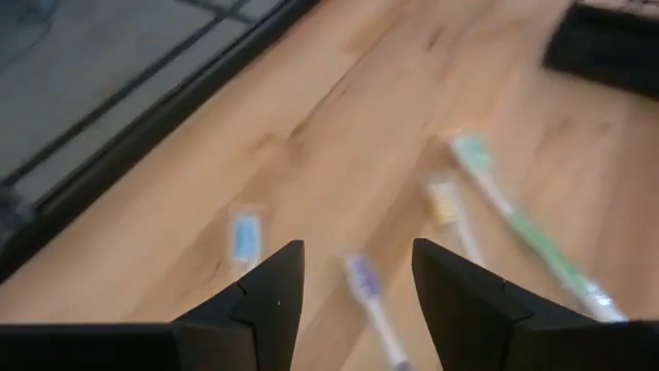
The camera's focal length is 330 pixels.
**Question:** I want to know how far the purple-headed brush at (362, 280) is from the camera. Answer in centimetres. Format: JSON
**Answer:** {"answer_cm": 20.5}

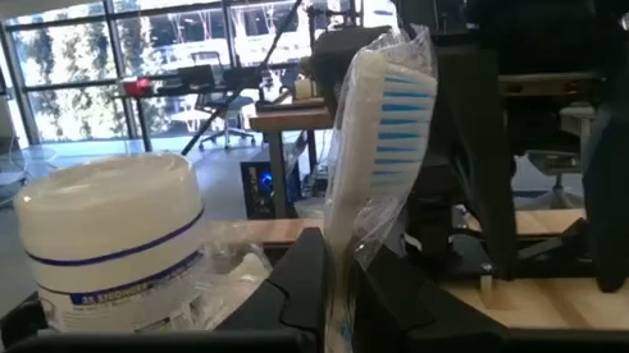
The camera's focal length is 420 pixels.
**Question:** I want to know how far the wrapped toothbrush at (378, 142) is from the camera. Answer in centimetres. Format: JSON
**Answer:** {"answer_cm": 8.5}

